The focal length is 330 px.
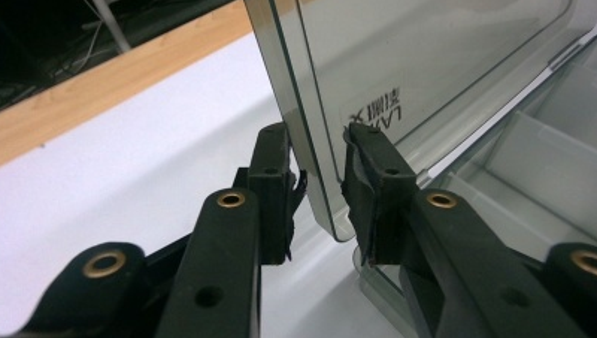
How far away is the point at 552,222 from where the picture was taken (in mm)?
152

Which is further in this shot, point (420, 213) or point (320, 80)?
point (320, 80)

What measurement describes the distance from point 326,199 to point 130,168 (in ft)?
0.45

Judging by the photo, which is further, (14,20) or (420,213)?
(14,20)

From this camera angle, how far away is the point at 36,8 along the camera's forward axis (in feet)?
4.26

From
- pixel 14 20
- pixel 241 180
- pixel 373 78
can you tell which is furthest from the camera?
pixel 14 20

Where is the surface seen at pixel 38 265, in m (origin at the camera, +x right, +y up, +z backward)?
(-0.132, -0.049, -0.163)

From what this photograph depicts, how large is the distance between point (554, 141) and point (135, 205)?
205 mm

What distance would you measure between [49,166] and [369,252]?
0.21m

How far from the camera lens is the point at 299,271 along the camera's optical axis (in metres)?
0.15

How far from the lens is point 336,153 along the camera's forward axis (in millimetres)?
112

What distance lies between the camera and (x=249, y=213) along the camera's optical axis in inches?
2.78

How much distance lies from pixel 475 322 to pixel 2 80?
5.705 ft

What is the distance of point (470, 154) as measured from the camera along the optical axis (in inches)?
4.98

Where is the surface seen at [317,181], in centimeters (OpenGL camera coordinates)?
(0.7, -0.4, -11.4)

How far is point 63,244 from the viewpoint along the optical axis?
0.554 feet

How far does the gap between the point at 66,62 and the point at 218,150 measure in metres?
1.76

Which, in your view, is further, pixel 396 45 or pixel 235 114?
pixel 235 114

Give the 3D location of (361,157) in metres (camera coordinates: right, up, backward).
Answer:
(0.018, 0.003, -0.091)

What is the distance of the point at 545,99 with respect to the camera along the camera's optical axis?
0.553 ft

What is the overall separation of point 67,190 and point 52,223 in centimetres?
2.2

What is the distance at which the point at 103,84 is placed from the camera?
284mm

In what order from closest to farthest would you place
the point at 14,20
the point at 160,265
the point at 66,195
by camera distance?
1. the point at 160,265
2. the point at 66,195
3. the point at 14,20
